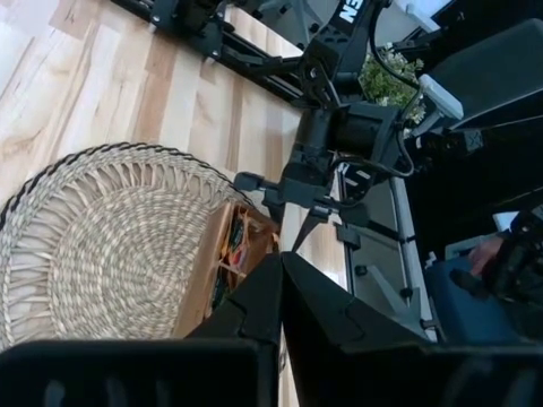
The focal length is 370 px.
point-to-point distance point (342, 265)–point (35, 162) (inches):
19.1
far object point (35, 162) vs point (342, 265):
point (342, 265)
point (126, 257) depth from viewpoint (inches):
16.1
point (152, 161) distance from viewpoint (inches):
18.9
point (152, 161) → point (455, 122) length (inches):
62.5
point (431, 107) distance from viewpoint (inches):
64.0
